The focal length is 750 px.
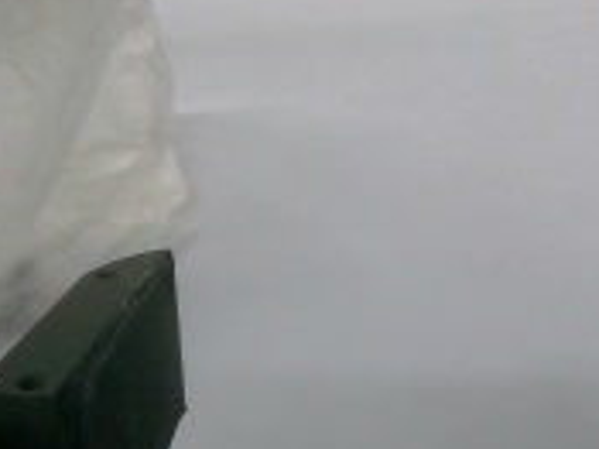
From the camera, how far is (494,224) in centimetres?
19.9

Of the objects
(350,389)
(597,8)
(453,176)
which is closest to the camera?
(350,389)

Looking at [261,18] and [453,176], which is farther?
[261,18]

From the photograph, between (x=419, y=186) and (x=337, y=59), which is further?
(x=337, y=59)

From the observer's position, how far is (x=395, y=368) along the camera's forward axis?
0.549 feet

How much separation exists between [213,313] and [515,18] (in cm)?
18.1

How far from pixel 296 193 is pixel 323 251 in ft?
0.105

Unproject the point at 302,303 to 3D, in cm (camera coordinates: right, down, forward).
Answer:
(0.1, 2.1, 19.3)

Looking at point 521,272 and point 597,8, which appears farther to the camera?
point 597,8

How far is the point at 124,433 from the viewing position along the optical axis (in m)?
0.084

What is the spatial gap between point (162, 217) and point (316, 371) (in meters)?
0.082

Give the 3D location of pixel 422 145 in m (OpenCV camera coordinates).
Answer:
(0.040, -0.025, 0.240)

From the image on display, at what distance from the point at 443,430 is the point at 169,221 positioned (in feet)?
0.379

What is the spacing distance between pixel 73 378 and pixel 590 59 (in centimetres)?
23.5

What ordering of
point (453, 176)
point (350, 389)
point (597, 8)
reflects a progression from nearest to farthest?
point (350, 389)
point (453, 176)
point (597, 8)

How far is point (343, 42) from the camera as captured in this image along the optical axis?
31.4 centimetres

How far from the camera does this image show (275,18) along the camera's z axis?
349mm

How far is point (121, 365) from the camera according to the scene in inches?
3.30

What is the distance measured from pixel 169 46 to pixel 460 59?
138 millimetres

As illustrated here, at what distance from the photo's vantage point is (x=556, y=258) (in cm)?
18.3

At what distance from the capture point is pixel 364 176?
233 mm

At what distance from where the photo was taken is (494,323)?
171 mm

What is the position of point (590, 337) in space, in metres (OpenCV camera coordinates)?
(0.065, 0.025, 0.160)
